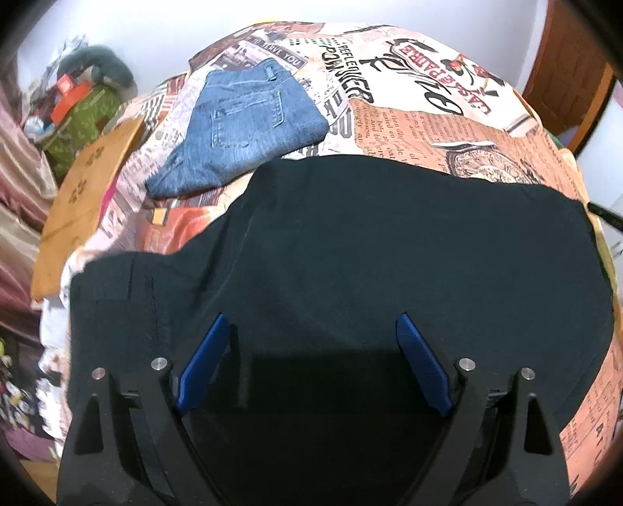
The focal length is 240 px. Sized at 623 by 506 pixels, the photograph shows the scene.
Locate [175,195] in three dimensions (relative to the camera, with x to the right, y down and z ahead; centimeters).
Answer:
(-17.8, -7.3, 26.7)

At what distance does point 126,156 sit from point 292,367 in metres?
0.60

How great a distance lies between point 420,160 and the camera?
203mm

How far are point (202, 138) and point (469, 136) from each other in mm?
376

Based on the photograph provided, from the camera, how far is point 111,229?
0.22m

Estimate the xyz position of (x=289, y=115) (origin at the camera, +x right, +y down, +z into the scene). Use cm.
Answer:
(-3.1, -17.9, 27.9)

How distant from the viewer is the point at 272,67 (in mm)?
348

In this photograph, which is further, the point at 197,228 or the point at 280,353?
the point at 197,228

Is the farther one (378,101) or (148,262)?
(378,101)

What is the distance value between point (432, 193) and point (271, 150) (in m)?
0.18

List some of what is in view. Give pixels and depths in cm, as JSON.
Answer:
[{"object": "black pants", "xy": [389, 253], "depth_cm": 13.4}]

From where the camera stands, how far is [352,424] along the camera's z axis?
3.75 inches

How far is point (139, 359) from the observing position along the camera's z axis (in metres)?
0.14

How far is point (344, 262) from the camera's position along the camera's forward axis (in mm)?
134

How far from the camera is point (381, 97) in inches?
10.38

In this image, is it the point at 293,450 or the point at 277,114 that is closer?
the point at 293,450

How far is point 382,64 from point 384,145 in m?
0.32

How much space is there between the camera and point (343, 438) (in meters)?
0.09
